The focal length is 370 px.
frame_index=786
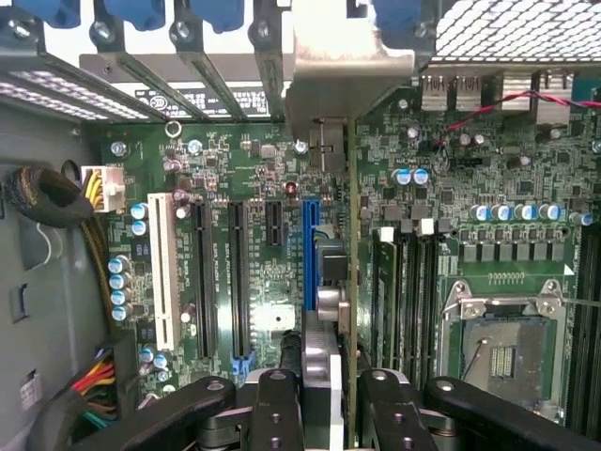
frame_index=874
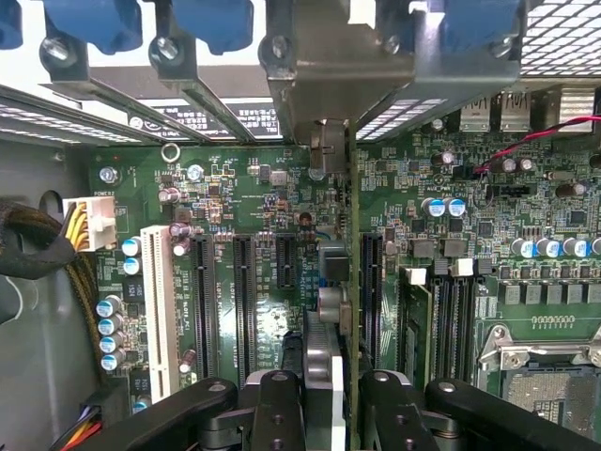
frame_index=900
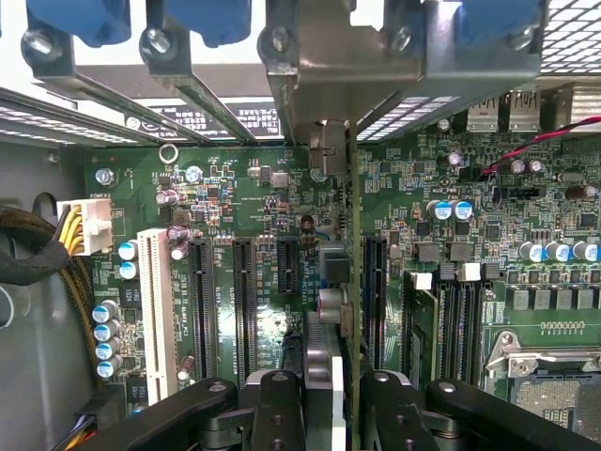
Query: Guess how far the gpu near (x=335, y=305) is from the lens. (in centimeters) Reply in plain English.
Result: It's about 12.2 cm away.
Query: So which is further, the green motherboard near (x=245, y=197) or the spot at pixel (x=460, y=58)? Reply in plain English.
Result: The green motherboard near (x=245, y=197) is more distant.
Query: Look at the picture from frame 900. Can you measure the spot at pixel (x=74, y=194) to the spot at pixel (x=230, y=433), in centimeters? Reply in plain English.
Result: Roughly 13.7 cm in a straight line.
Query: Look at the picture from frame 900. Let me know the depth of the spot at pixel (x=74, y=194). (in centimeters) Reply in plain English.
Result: Looks like 17.2 cm.
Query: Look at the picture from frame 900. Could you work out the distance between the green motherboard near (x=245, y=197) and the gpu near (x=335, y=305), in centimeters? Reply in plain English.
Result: The distance is about 7.5 cm.
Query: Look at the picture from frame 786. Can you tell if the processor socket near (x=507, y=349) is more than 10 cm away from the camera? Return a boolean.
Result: true
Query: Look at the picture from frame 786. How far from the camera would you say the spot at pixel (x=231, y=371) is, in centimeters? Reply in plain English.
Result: Looks like 21.9 cm.
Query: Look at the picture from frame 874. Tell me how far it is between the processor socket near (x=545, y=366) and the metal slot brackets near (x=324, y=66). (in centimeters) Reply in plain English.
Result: Just about 19.8 cm.
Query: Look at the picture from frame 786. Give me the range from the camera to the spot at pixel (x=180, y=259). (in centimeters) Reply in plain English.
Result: 21.0 cm or so.
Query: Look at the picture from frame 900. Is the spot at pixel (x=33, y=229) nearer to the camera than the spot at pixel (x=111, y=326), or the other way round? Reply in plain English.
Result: The spot at pixel (x=33, y=229) sits closer.
